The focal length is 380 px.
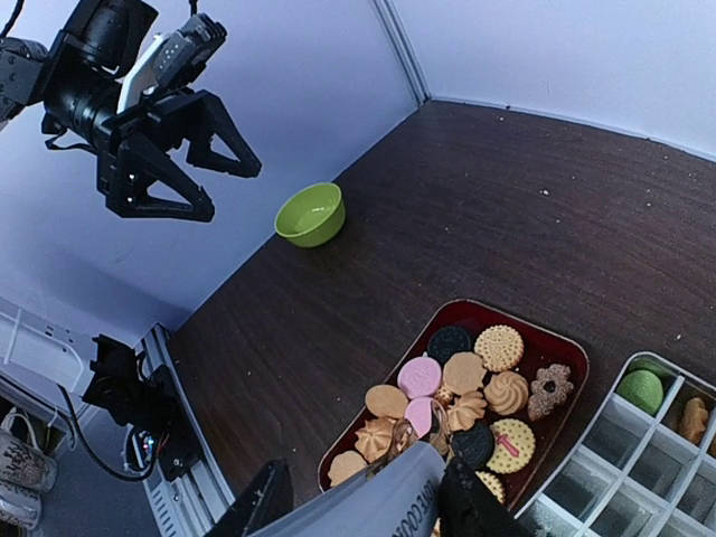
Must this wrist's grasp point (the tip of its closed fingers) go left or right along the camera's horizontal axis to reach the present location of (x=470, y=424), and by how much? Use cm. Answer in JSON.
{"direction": "right", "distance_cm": 8.6}

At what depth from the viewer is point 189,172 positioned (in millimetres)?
574

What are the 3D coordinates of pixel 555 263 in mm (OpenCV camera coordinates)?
(210, -2, 381)

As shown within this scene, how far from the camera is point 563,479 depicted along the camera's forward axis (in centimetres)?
22.2

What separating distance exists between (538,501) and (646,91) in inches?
20.83

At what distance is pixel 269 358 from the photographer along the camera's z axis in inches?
18.39

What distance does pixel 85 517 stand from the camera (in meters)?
0.395

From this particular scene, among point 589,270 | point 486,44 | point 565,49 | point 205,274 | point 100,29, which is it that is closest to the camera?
point 100,29

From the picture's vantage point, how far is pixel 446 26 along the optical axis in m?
0.588

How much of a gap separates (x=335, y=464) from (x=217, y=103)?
0.338 metres

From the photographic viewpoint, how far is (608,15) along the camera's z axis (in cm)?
35.9

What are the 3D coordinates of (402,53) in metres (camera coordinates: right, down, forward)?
(0.079, -0.441, 0.704)

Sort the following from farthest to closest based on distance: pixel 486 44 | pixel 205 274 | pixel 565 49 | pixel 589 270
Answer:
pixel 205 274
pixel 486 44
pixel 565 49
pixel 589 270

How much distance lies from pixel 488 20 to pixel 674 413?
23.79 inches

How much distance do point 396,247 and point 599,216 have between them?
26.3cm

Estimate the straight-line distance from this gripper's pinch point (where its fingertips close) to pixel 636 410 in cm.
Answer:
23.6

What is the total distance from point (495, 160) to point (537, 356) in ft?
1.052

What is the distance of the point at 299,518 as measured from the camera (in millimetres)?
55

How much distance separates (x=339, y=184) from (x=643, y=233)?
48.8 centimetres

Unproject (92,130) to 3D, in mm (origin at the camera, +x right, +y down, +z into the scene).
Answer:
(-213, -106, 232)

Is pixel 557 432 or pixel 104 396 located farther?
pixel 104 396

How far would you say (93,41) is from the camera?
21.5cm

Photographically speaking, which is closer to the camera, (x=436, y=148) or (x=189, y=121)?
(x=189, y=121)

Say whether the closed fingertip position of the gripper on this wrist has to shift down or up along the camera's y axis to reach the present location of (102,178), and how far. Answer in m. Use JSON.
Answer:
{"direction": "up", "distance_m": 0.119}

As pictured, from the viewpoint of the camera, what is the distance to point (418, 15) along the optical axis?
61.0cm

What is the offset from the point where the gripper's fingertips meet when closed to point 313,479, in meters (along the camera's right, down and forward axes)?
(-0.052, 0.160, 0.245)

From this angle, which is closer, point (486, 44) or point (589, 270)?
point (589, 270)
